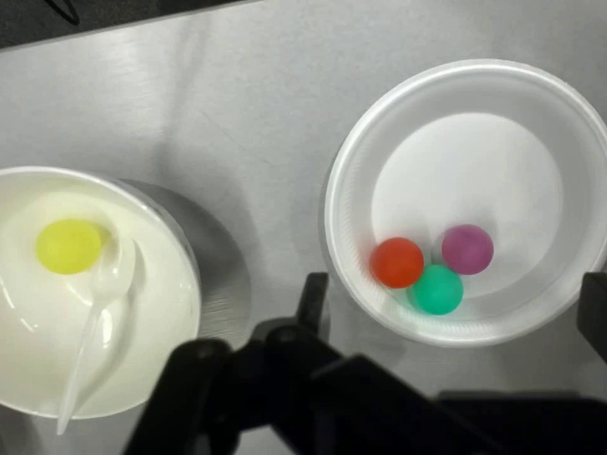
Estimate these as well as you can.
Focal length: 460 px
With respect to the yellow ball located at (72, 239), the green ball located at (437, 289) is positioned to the right in the frame.
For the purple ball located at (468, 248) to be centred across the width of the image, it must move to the left.
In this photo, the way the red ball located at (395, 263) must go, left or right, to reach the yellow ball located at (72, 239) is left.
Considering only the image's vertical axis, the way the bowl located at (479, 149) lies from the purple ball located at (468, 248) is up.
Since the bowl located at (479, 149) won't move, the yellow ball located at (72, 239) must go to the right in the image to meet it.
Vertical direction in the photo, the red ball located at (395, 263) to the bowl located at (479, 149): up.
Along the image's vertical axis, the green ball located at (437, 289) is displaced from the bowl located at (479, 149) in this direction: down.
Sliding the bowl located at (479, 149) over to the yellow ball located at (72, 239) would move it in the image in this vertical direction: down.
